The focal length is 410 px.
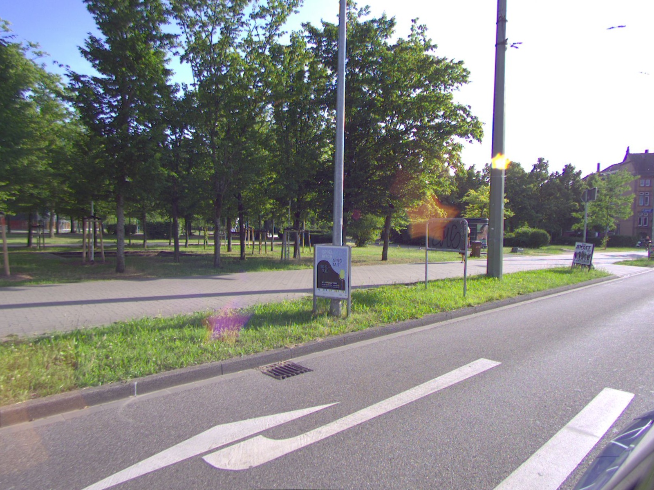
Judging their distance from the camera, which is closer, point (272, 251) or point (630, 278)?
point (630, 278)

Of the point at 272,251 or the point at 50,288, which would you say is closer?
the point at 50,288

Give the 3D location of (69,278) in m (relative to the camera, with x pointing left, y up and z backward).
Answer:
(6.02, -0.76, -9.08)

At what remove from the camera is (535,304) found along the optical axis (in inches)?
380

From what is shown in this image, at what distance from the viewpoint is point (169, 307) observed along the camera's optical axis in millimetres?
6610

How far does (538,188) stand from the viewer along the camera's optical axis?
6640 cm

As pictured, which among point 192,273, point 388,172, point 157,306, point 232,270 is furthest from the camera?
point 388,172

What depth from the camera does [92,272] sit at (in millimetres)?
10664

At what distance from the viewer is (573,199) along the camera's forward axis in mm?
63271

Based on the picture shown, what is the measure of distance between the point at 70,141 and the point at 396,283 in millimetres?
11277

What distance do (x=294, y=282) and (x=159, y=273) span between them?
3.74 metres

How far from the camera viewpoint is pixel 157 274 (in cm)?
1045

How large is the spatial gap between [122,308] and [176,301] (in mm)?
988

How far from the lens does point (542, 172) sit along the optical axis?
6467cm

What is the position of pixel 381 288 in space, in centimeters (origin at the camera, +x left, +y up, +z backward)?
(-119, -94, -914)

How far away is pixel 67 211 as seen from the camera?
75.8 ft

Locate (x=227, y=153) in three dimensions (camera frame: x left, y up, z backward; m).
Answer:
(2.94, 2.59, -11.68)

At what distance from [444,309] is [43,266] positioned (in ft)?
38.5

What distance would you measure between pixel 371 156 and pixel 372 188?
179 cm

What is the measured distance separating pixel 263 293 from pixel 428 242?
13.8 ft

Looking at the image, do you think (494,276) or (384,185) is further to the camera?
(384,185)

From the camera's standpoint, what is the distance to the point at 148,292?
25.4 ft

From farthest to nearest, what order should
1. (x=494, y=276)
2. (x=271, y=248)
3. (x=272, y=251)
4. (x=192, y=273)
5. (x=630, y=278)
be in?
(x=271, y=248) → (x=272, y=251) → (x=630, y=278) → (x=494, y=276) → (x=192, y=273)
